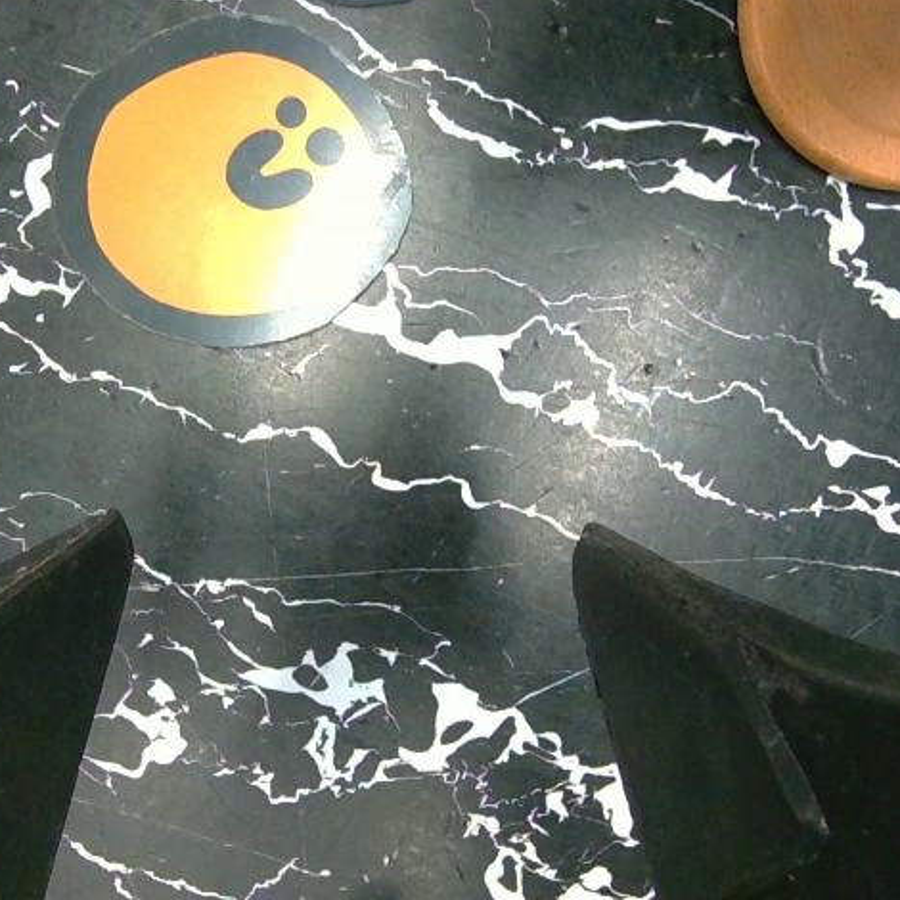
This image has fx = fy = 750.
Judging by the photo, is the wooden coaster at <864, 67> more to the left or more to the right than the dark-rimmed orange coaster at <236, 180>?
right
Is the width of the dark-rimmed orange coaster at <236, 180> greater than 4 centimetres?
yes
